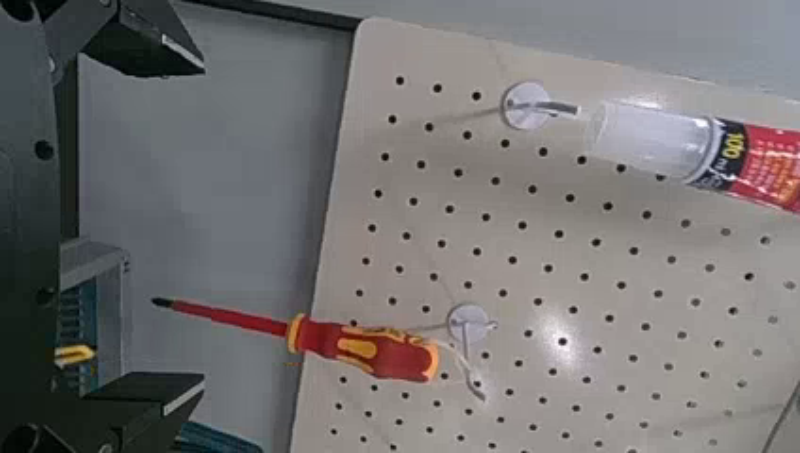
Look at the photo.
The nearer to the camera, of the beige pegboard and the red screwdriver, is the red screwdriver.
